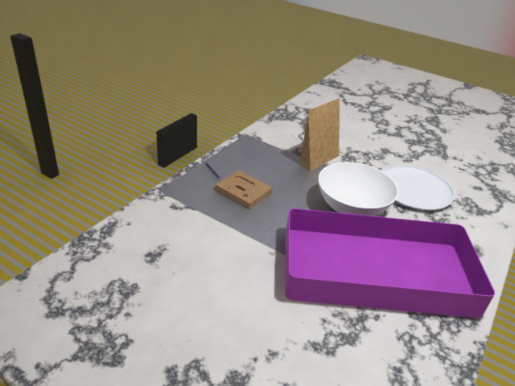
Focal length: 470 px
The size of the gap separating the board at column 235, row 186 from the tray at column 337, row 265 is 105 mm.
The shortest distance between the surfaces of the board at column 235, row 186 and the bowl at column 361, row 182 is 110 mm.
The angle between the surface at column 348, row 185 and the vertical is 46 deg.
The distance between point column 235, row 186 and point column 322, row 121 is 284 mm.
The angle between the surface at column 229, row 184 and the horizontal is 0 deg.
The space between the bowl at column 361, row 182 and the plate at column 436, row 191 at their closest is 26 mm.
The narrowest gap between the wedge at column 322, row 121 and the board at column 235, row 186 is 149 mm.
